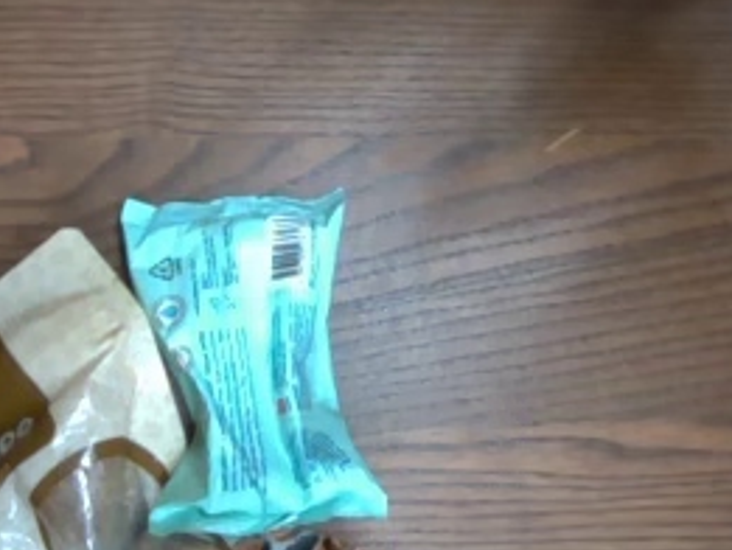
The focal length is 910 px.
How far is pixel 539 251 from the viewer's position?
381 mm

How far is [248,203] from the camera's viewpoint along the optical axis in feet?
1.16

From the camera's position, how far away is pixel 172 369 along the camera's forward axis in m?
0.33

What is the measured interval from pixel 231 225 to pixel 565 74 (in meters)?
0.16

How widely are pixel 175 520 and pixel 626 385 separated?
192mm

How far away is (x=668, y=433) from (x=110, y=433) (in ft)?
0.75

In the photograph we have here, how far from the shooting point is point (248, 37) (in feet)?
1.21

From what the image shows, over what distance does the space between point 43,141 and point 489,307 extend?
189 millimetres

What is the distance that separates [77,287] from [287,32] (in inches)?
5.25

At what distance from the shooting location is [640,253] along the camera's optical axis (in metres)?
0.39

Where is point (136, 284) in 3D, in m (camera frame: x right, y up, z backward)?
(-0.085, -0.004, -0.334)

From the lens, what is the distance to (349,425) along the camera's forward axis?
1.187 feet

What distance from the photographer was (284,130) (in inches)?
14.46

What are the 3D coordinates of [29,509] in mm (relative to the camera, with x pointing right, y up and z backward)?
(-113, -79, -304)

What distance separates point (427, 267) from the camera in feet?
1.22

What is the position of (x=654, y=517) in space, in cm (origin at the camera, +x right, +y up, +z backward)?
(12.0, -10.1, -38.0)

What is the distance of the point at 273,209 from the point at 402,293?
63mm

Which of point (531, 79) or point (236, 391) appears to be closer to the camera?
point (236, 391)

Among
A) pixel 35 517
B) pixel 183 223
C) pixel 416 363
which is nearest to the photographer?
pixel 35 517

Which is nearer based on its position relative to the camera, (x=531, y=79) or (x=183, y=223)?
(x=183, y=223)

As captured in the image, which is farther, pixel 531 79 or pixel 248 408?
pixel 531 79

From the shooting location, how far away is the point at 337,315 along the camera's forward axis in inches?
14.37

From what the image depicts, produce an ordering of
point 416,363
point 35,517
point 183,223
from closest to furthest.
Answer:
point 35,517 < point 183,223 < point 416,363
